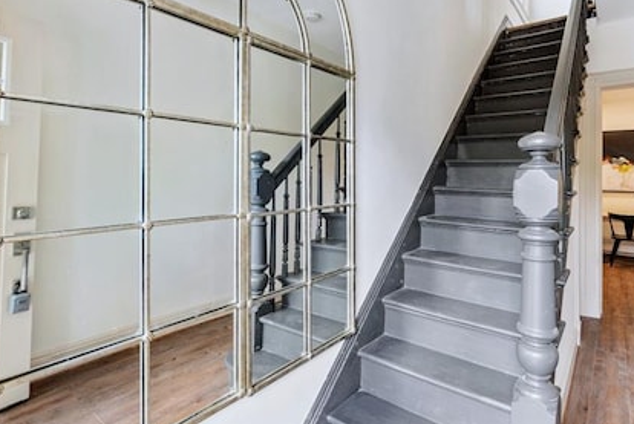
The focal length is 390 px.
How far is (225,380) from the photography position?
1402 millimetres

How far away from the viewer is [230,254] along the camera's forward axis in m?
1.37

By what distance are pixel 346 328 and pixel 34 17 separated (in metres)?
1.53

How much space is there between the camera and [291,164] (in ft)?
5.11

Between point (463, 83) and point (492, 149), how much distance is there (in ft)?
1.98

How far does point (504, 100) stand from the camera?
290 centimetres

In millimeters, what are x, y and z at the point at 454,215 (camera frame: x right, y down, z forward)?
(860, 11, 2364)

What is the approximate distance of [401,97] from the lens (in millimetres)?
2052

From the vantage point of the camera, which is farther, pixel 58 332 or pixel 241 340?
pixel 241 340

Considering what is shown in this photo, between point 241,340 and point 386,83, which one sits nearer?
point 241,340

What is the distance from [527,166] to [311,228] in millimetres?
861

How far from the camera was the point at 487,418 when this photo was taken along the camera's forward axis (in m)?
1.51

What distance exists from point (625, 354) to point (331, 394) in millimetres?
2170

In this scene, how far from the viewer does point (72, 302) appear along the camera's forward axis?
114cm

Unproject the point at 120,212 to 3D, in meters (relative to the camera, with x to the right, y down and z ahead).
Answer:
(-0.53, -0.01, 1.16)

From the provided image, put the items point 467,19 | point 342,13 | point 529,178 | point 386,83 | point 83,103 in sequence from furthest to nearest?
point 467,19
point 386,83
point 342,13
point 529,178
point 83,103

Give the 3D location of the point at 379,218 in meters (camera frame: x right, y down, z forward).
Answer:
(0.32, 0.02, 1.96)

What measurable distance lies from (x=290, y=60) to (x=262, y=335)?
1031 mm

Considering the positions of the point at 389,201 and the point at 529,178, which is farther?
the point at 389,201

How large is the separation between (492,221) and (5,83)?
215 cm

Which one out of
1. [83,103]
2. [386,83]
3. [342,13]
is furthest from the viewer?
[386,83]

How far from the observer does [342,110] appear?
169 cm

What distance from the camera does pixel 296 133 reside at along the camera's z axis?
5.08ft
